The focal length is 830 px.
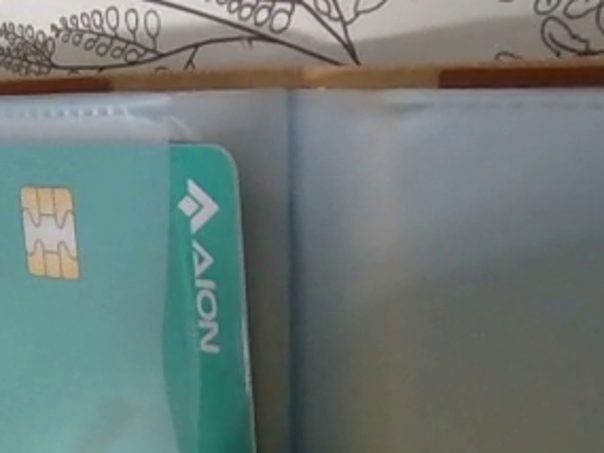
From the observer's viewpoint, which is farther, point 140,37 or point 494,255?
point 140,37

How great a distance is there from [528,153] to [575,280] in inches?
0.45

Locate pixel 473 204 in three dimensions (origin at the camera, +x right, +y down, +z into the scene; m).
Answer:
(0.015, -0.002, 0.075)

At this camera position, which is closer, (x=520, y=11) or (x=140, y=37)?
(x=520, y=11)

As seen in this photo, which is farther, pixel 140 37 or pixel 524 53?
pixel 140 37

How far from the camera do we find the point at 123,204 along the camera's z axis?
0.089m

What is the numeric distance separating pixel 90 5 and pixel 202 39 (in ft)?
0.059

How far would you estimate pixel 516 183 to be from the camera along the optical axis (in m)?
0.073

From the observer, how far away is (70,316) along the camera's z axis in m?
0.096

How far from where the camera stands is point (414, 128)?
0.252 ft

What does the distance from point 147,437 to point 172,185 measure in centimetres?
3.0

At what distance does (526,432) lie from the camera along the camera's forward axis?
0.076 m

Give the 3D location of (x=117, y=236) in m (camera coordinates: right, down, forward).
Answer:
(-0.020, 0.001, 0.090)

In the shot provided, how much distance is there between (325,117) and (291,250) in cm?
1.5

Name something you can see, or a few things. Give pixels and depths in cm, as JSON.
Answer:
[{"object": "wallet", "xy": [569, 341], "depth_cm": 7.3}]

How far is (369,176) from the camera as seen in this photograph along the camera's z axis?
0.080 meters

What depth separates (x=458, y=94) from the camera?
0.076 m

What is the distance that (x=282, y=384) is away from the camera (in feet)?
0.296
